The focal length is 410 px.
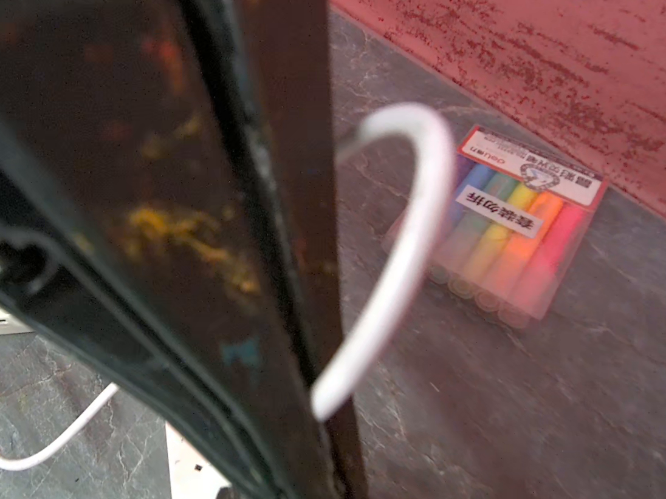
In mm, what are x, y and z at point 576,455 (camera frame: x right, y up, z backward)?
(116, -96, -227)

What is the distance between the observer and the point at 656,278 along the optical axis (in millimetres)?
306

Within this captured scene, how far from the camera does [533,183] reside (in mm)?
322

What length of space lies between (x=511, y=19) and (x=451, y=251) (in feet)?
0.734

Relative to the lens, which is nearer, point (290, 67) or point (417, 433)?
point (290, 67)

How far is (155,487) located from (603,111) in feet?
1.309

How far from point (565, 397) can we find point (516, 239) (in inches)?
3.59

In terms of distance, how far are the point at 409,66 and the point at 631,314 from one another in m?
0.272

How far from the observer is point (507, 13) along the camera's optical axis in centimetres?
39.7

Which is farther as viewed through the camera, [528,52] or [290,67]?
[528,52]

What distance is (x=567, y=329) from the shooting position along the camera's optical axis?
27.2 cm

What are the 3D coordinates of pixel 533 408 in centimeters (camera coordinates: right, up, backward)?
(10.2, -7.9, -23.9)

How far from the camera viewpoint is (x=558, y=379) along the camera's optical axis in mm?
252

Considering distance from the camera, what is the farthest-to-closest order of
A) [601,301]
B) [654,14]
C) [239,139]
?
1. [654,14]
2. [601,301]
3. [239,139]

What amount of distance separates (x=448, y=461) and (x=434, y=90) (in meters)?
0.309

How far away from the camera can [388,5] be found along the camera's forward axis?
486 millimetres

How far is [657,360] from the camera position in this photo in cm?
26.8

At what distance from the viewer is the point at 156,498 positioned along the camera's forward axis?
6.95 inches

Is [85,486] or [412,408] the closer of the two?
[85,486]

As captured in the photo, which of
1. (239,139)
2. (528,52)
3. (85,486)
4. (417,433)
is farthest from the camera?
(528,52)

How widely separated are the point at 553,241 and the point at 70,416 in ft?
0.989

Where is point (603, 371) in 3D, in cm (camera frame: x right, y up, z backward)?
(14.4, -6.4, -25.9)

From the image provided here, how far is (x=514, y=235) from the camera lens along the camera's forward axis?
29.2 cm
